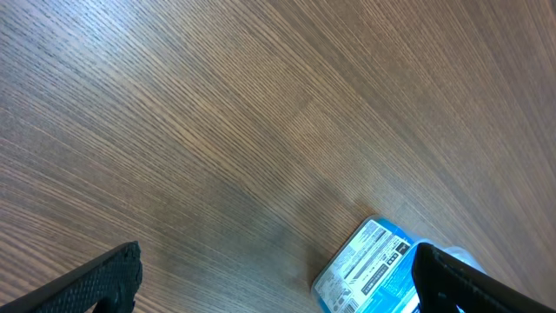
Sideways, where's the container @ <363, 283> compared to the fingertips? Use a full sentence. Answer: The left/right gap between the gripper fingers and the container @ <363, 283> measures 80 mm to the right.
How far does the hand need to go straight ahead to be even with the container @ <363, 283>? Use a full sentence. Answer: To be level with the container @ <363, 283>, the gripper must still advance 113 mm.
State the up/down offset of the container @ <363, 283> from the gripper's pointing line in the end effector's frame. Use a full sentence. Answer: The vertical component of the container @ <363, 283>'s offset from the gripper axis, in the wrist image, is 149 mm down.
